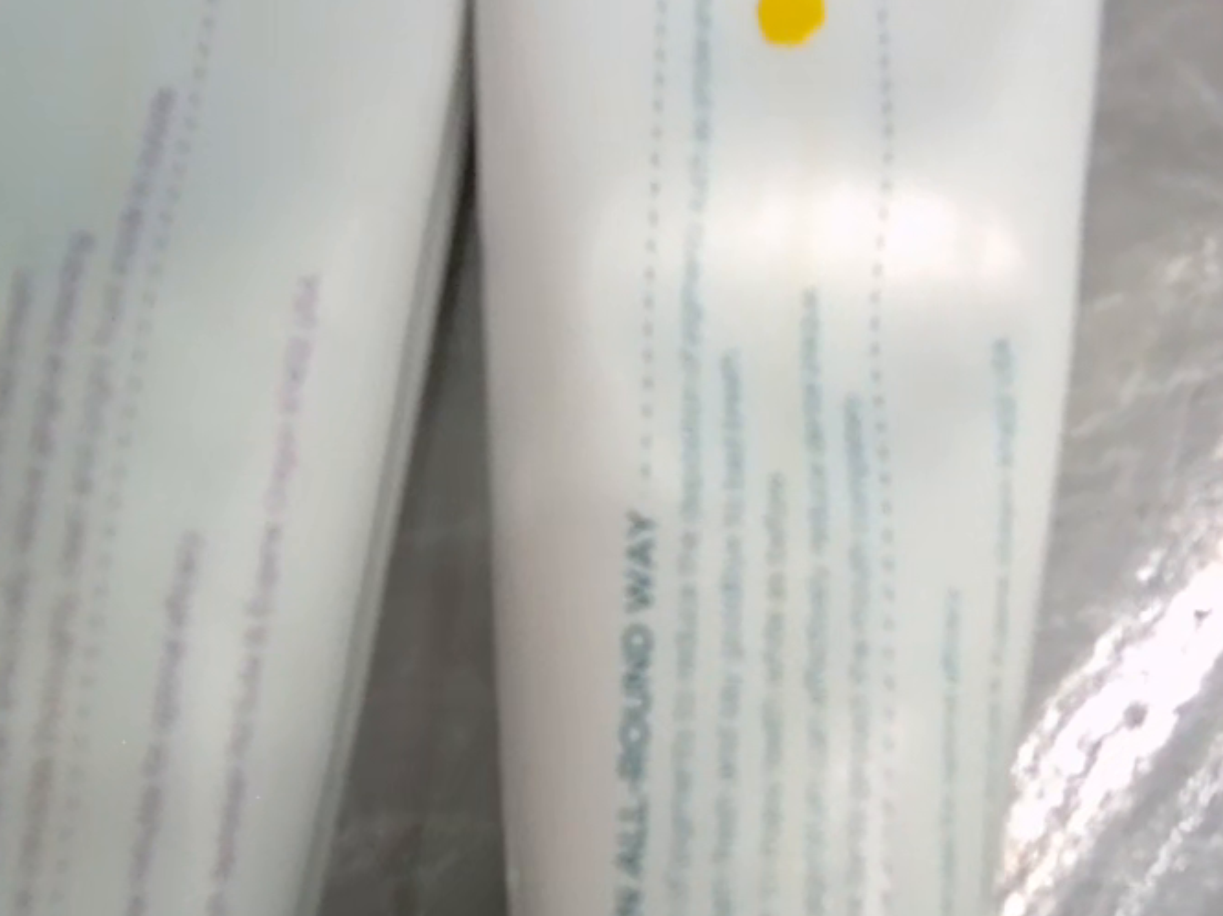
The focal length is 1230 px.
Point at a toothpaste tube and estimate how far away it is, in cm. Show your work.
Location: (781, 557)
Edges: (493, 513), (1051, 513)
Apparent span = 1051 - 493 = 558 px
True span ~ 4.0 cm
Distance from the camera = focal length * true span / apparent span = 1230 * 4.0 / 558 = 8.8 cm
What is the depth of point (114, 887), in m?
0.079
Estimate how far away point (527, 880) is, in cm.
8.2
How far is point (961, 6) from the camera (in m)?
0.092
